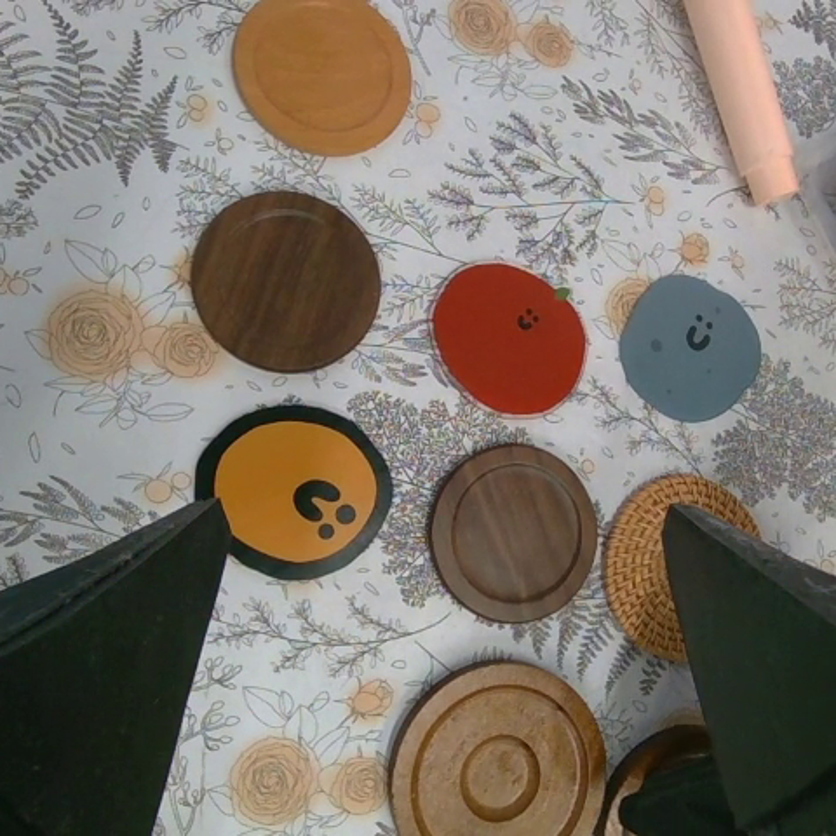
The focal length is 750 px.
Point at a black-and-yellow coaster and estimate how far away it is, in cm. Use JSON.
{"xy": [293, 469], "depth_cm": 35.5}
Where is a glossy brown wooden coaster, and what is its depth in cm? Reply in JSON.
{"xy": [323, 77], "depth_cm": 38.0}
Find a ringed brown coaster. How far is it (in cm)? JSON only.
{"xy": [497, 748], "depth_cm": 36.3}
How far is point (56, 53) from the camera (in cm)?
34.9
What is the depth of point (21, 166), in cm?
33.9
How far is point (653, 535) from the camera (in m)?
0.40
